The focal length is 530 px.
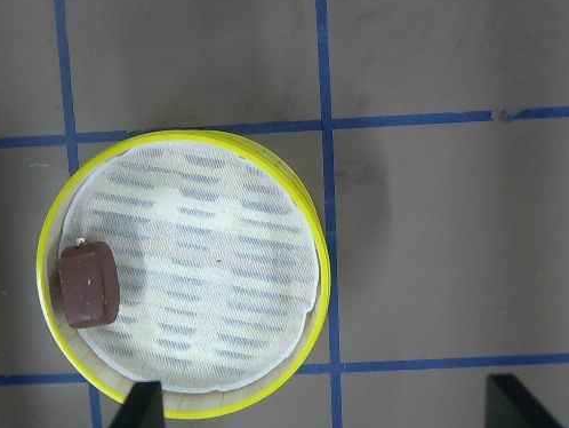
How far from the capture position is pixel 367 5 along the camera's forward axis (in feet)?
1.56

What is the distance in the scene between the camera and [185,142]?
1.340 feet

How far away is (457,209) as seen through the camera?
504 mm

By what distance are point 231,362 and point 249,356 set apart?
0.052 ft

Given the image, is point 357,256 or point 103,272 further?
point 357,256

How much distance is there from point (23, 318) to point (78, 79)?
0.24 m

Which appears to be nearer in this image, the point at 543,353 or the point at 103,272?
the point at 103,272

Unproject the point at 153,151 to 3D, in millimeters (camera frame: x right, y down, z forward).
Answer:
(-102, -49, 411)

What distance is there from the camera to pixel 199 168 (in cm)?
41.4

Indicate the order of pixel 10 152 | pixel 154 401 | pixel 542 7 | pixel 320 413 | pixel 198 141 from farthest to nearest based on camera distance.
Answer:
1. pixel 320 413
2. pixel 10 152
3. pixel 542 7
4. pixel 198 141
5. pixel 154 401

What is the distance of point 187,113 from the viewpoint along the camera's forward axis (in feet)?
1.62

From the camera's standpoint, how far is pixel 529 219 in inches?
19.82

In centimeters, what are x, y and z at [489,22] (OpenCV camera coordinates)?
(18.7, -17.5, 47.5)

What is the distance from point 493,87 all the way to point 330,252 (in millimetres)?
216

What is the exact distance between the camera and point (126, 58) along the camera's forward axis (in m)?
0.49

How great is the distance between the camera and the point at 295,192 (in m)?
0.39

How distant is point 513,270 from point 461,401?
0.14 m

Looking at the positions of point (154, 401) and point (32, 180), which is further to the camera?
point (32, 180)

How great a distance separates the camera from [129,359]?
1.432 ft

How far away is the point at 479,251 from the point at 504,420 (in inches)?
15.68

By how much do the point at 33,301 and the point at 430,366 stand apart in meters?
0.40

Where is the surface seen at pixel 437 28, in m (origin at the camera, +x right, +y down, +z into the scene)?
(0.140, -0.170, 0.477)

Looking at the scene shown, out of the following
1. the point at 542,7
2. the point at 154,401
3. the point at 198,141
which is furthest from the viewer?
the point at 542,7
